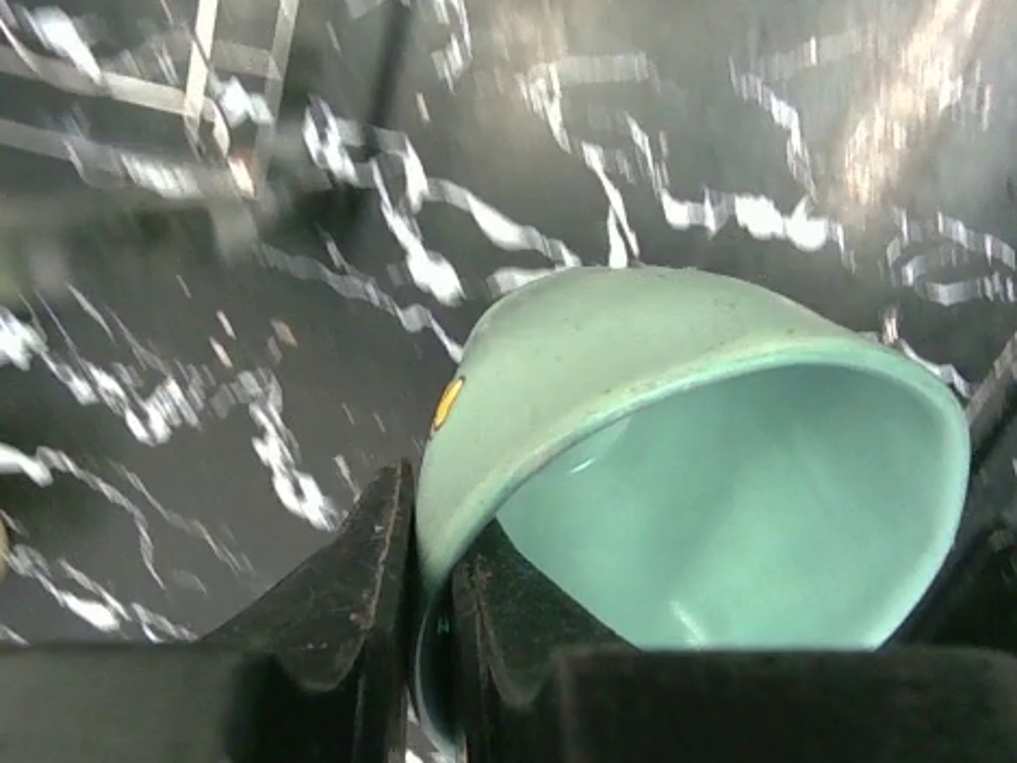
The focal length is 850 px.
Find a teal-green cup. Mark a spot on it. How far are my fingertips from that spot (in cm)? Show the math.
Where the fingertips would meet: at (431, 493), depth ≈ 14.9 cm
Teal-green cup: at (734, 475), depth ≈ 16.2 cm
Ahead = object depth − fingertip depth = 16.2 − 14.9 = 1.3 cm
Right of the fingertips ≈ 5.7 cm
Down from the fingertips ≈ -0.2 cm
Distance = √(ahead² + right² + down²) = √(1.3² + 5.7² + (-0.2)²) = 5.8 cm
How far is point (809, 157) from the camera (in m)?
0.268
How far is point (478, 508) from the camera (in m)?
0.102
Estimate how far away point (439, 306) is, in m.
0.309
